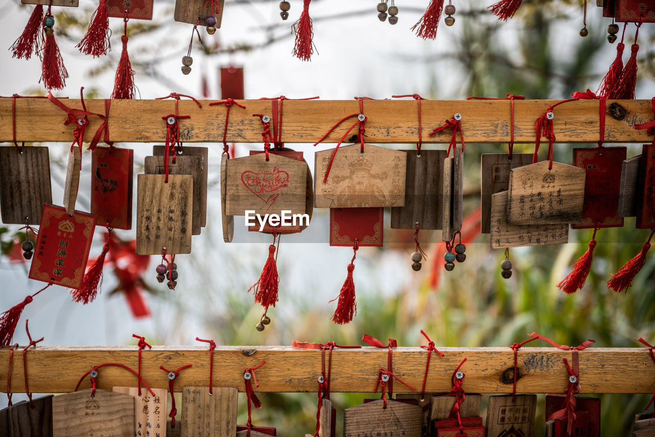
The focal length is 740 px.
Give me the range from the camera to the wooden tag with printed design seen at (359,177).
87.0 centimeters
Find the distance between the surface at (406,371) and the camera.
91.6 centimeters
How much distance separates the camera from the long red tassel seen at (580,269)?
93.6 centimeters
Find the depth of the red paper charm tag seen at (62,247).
87.9 centimeters
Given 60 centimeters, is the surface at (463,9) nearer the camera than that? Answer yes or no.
no
